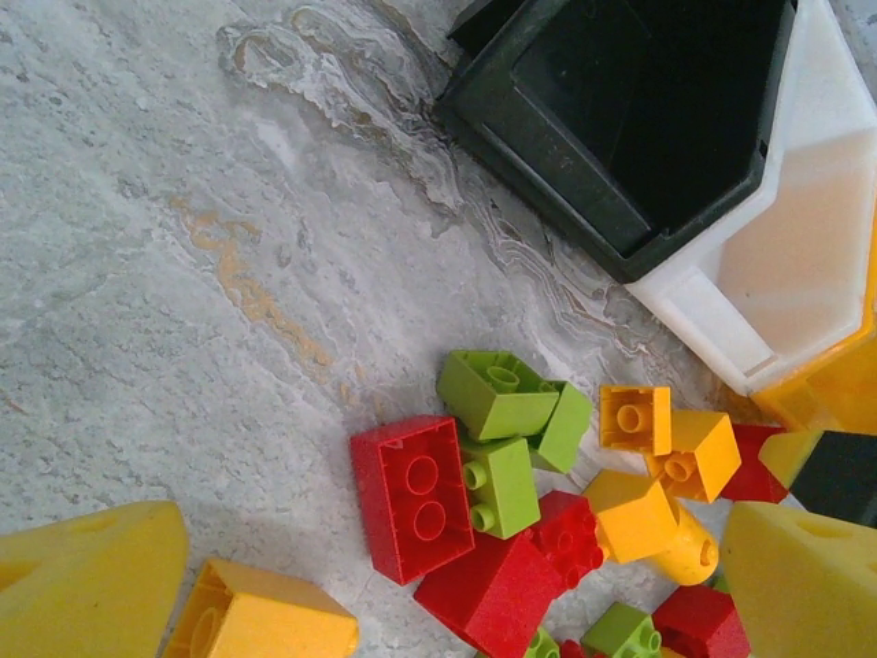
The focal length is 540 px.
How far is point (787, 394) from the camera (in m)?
0.304
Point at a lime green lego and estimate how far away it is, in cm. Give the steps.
Location: (488, 390)
Opposite edges: (440, 396), (558, 396)
Apparent size = 558 - 440 = 118 px
True size ≈ 4.5 cm
Depth = focal length * true size / apparent size = 540 * 4.5 / 118 = 20.6 cm
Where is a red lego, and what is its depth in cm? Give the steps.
Location: (406, 462)
Opposite edges: (400, 422), (427, 572)
Apparent size = sqrt((427 - 400)^2 + (572 - 422)^2) = 152 px
True size ≈ 5.0 cm
Depth = focal length * true size / apparent size = 540 * 5.0 / 152 = 17.8 cm
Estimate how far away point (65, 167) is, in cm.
14.4
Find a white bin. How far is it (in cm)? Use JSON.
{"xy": [765, 288], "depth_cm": 31.0}
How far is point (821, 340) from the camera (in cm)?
28.1
